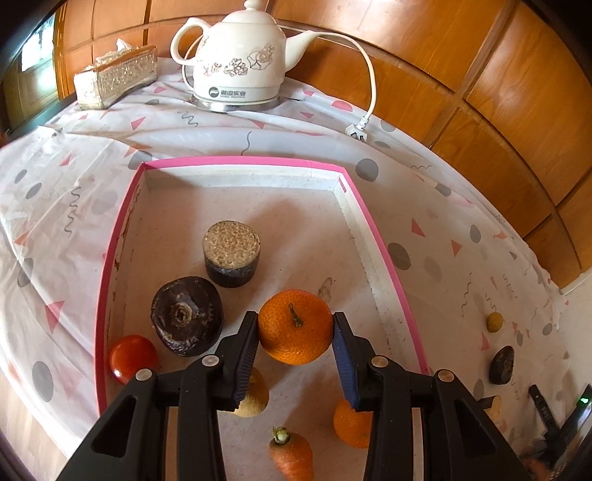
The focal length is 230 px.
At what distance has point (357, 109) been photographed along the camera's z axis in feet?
1.084

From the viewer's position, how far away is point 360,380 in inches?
2.66

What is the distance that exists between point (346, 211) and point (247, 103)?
0.233m

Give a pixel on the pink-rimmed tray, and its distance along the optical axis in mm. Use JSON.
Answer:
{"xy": [244, 161], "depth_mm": 178}

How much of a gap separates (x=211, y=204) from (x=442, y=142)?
0.423m

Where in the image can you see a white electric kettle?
(238, 61)

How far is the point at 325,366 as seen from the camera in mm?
131

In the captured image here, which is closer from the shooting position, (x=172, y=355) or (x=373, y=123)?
(x=172, y=355)

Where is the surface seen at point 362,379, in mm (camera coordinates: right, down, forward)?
(23, 42, 68)

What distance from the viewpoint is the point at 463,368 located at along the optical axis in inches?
6.26

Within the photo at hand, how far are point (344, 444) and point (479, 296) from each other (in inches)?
9.96

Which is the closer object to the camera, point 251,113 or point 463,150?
point 251,113

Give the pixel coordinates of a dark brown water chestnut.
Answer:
(185, 316)

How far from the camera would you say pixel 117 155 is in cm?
17.7

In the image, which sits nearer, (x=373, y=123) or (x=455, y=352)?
(x=455, y=352)

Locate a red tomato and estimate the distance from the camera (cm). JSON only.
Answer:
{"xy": [132, 358], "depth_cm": 8.3}

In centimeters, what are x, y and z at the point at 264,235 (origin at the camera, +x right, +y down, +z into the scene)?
(-2.2, -1.7, 17.1)

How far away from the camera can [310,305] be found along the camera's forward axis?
0.105 metres

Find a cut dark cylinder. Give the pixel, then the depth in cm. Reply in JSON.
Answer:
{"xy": [231, 252], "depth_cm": 12.6}

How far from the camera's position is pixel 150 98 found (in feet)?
0.870

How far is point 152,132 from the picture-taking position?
0.677ft

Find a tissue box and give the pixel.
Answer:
(116, 75)

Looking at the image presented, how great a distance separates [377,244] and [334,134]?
160 millimetres
